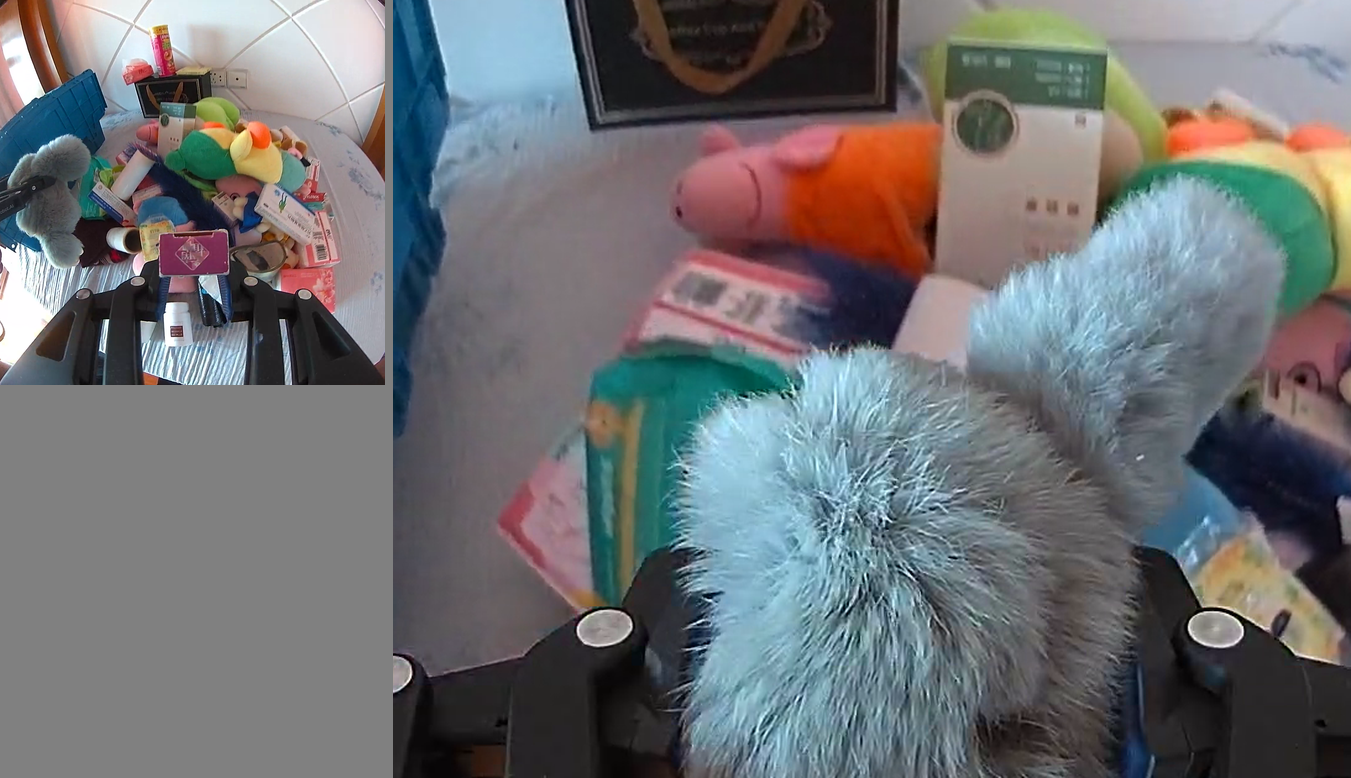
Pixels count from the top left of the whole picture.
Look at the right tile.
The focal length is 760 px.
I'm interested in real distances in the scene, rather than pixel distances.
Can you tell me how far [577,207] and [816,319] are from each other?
0.300m

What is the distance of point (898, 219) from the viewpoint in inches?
17.70

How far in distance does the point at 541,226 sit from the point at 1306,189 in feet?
1.694

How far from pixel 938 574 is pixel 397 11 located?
17.76 inches

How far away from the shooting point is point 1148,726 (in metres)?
0.071

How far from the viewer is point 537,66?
67.7 centimetres

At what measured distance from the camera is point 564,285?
501 mm

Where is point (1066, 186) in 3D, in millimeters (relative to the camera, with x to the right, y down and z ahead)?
(90, -92, 335)

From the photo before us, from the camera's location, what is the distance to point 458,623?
344mm

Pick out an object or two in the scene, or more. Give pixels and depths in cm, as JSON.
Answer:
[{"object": "grey plush", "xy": [929, 553], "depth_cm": 7.7}]

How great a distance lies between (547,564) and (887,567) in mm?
263

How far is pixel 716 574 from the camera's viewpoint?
3.36 inches

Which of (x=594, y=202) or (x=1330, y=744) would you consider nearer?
(x=1330, y=744)

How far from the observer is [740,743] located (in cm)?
7.1

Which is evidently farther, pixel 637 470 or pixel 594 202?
pixel 594 202

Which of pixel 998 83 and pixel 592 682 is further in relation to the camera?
pixel 998 83

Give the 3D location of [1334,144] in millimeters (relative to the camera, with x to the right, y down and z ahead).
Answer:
(241, -121, 330)

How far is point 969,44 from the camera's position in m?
0.323
